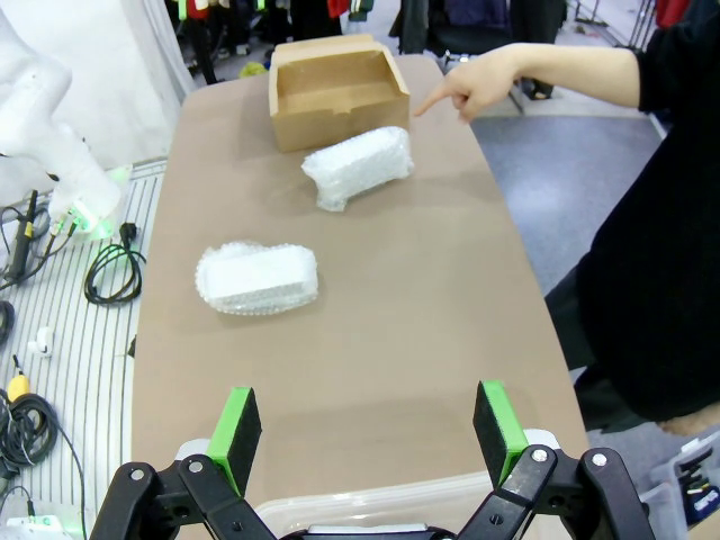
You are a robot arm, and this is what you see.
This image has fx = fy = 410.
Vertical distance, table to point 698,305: 0.129 metres.
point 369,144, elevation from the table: 0.080 metres.
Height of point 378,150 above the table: 0.078 metres.
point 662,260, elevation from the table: 0.106 metres.
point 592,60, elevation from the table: 0.245 metres.
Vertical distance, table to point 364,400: 0.000 metres.
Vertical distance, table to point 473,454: 0.000 metres.
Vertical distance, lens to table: 0.500 metres.
